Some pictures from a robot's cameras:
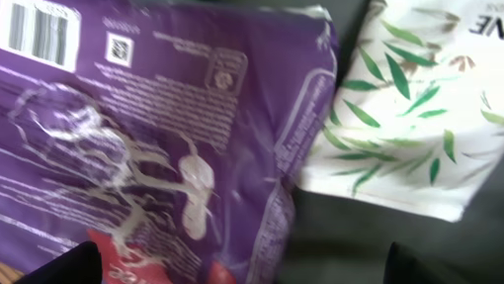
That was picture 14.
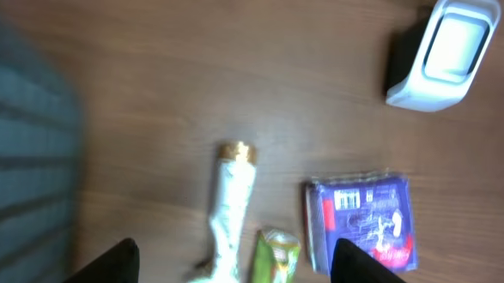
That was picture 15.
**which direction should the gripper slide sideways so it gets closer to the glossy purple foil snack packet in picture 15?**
right

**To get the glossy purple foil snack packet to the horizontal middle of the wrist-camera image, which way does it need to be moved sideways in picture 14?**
right

